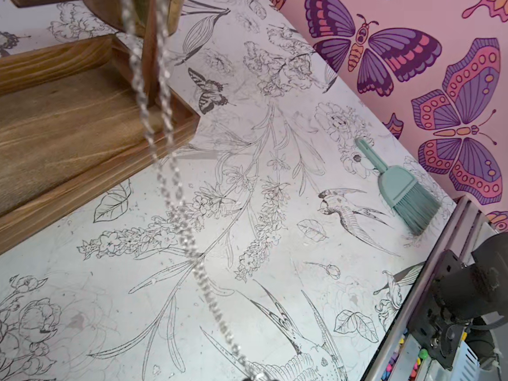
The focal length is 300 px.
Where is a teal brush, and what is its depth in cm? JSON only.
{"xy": [404, 194], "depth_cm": 53.6}
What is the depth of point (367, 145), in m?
0.568
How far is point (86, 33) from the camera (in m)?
0.409
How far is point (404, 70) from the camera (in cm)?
62.9
